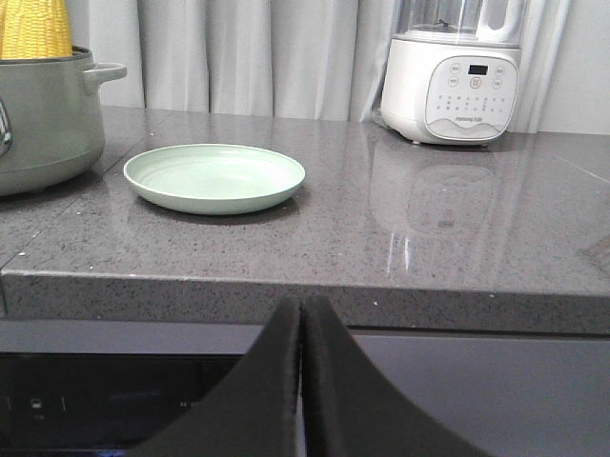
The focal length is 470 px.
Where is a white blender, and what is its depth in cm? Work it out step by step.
Pixel: (450, 86)
Edges: (388, 63), (517, 76)
Apparent span = √((517 - 388)² + (76 - 63)²) = 130 px
True span ≈ 21.4 cm
Distance from the camera = focal length × true span / apparent span = 470 × 21.4 / 130 = 77.4 cm
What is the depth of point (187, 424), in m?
0.066
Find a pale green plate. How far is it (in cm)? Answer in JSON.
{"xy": [187, 178], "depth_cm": 55.5}
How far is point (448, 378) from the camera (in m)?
0.430
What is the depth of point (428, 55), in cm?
74.4
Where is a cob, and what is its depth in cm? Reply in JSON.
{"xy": [34, 28], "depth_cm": 50.9}
